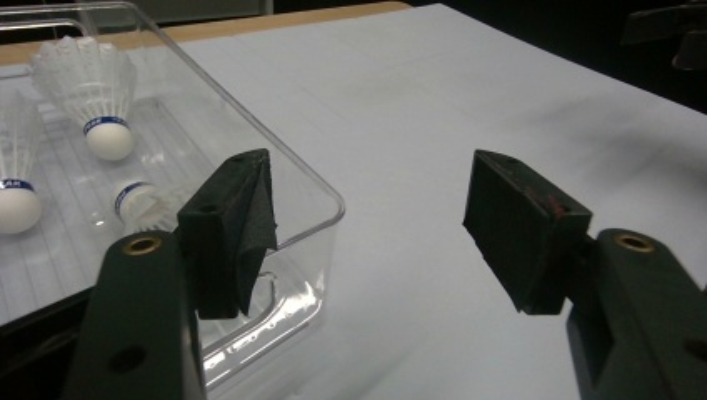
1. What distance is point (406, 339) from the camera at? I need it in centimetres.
The camera is 19 cm from point (406, 339).
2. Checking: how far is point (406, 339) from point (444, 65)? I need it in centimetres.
37 cm or so.
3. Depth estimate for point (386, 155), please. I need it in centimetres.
Maybe 30 cm.
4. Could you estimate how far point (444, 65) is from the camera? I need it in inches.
It's 18 in away.
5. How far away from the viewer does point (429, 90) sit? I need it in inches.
Around 16 in.
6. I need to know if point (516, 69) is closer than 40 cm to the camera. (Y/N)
N.
